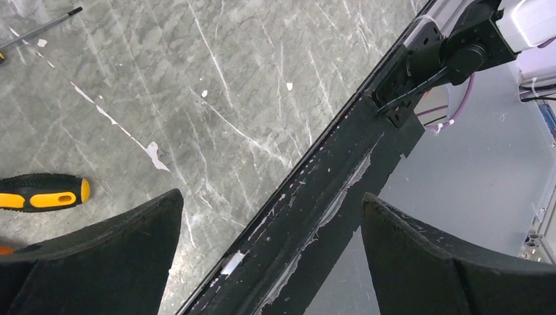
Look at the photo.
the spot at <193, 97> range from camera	31.7 cm
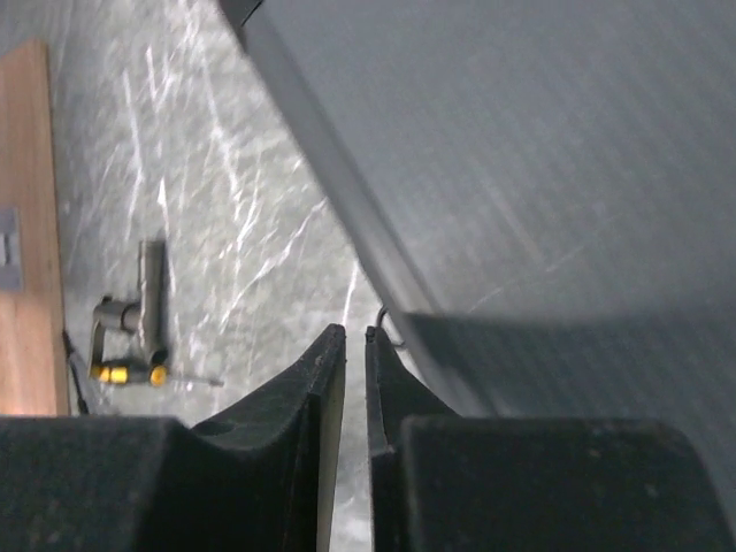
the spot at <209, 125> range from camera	38.0 cm
